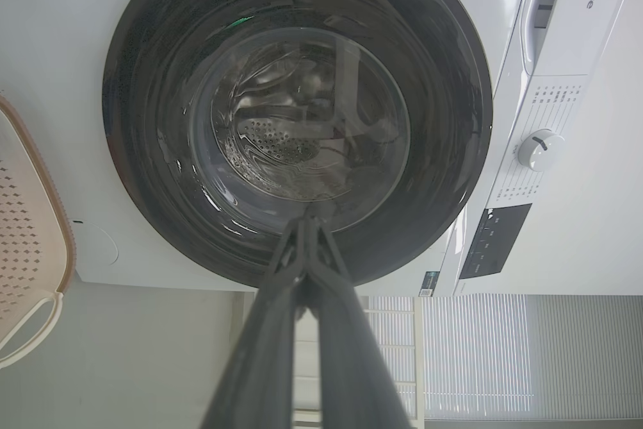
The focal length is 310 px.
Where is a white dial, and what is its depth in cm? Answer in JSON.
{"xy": [541, 147], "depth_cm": 43.0}
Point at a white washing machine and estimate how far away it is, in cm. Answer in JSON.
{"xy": [228, 106], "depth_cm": 47.0}
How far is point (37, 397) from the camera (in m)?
0.560
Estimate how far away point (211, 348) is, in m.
1.455
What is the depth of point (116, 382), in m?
0.791
